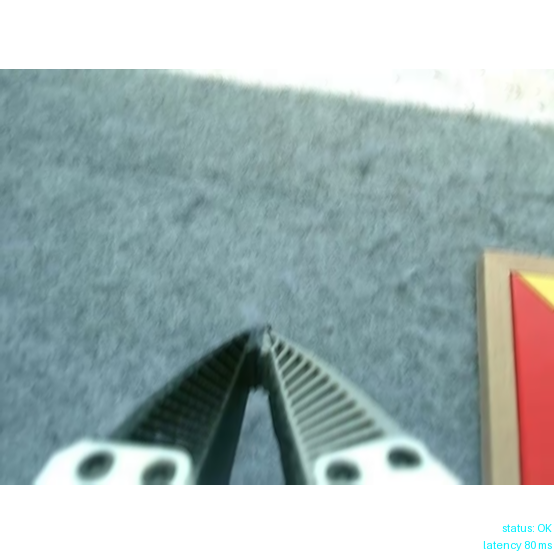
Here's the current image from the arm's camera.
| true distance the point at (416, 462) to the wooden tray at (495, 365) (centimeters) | 10 |
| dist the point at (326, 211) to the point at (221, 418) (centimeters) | 13 |
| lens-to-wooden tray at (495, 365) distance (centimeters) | 15 |
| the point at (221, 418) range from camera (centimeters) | 9 |
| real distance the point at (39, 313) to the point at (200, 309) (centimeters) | 8 |
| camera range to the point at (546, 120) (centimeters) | 21 |
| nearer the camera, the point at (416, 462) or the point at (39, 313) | point at (416, 462) |
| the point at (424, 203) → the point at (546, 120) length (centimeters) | 9 |
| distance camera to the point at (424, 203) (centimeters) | 19 |
